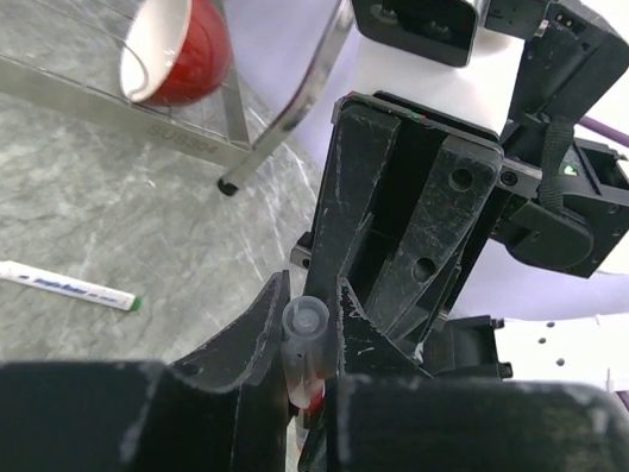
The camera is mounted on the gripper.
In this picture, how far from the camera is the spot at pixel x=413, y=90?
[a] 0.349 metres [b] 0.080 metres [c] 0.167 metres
c

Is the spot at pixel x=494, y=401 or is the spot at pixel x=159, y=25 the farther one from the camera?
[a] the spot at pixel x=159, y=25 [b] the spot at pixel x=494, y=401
a

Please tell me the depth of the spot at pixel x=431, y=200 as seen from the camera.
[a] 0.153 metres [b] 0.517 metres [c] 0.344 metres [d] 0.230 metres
a

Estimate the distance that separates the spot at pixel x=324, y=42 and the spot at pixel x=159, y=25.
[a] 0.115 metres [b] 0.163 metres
b

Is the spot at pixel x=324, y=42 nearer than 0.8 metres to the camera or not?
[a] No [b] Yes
b

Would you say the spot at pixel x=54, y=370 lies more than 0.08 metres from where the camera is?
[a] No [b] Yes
a

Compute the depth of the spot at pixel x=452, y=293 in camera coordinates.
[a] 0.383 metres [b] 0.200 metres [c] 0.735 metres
b

